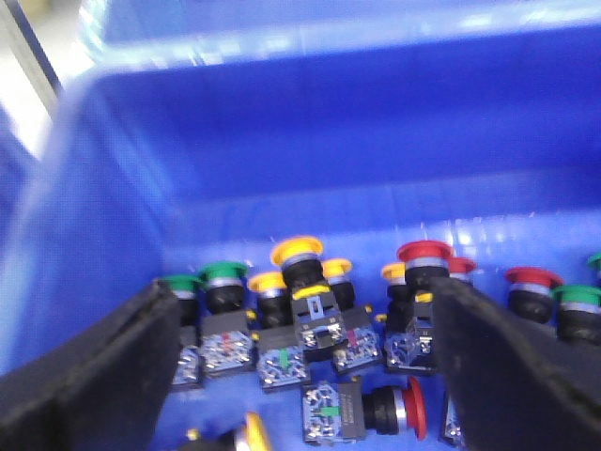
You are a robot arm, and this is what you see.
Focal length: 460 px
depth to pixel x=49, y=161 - 0.235 m.
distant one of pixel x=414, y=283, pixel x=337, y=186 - Pixel x=337, y=186.
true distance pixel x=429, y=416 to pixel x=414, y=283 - 0.086 m.
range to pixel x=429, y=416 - 0.302 m.
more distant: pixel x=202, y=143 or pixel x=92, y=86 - Pixel x=202, y=143.
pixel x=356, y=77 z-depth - 0.284 m.
